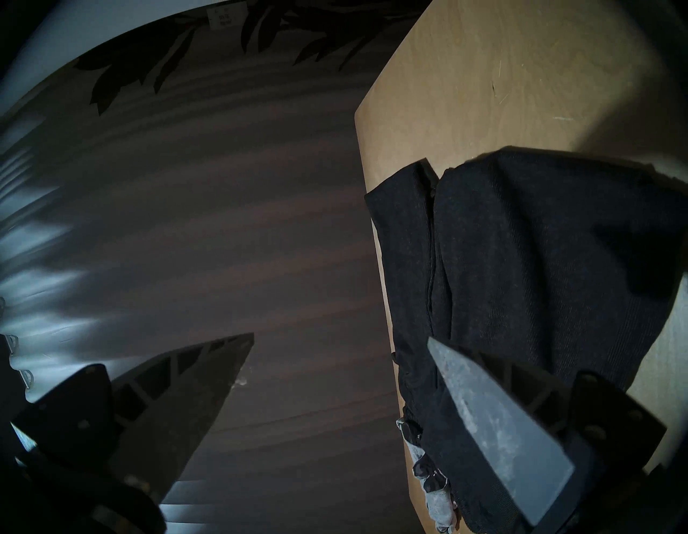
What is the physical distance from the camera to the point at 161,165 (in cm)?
93.5

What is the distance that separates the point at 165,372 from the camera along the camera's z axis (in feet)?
0.228

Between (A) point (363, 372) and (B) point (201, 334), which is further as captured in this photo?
(A) point (363, 372)

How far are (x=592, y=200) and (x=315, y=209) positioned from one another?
989mm

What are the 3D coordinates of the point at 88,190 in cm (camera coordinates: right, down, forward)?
(-104.5, -31.0, 89.6)

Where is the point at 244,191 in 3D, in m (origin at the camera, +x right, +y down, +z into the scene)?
(-0.377, -0.288, 1.004)

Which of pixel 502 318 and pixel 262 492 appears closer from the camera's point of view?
pixel 502 318

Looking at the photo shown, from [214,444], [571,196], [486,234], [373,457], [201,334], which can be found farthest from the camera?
[373,457]

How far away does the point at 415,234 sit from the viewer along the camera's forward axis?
35.9 cm

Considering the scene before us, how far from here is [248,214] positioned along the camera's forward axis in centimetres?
102.2

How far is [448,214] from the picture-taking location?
0.250 m

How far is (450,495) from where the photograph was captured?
1.192 feet

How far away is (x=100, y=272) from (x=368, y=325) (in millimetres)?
1201

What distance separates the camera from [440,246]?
0.281m

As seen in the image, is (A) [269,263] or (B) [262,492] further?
(B) [262,492]

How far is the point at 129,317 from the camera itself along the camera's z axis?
1.022m

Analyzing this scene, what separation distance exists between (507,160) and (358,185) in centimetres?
92.8

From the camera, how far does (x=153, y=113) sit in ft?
2.929

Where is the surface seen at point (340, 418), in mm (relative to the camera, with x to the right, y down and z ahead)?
(2, 771, 1267)

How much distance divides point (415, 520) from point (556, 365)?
220.3 cm

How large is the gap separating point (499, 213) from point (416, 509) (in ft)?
3.316

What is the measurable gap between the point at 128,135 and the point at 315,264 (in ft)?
3.026

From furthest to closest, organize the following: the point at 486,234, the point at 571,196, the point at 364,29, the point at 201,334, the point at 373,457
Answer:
the point at 373,457 → the point at 201,334 → the point at 364,29 → the point at 486,234 → the point at 571,196
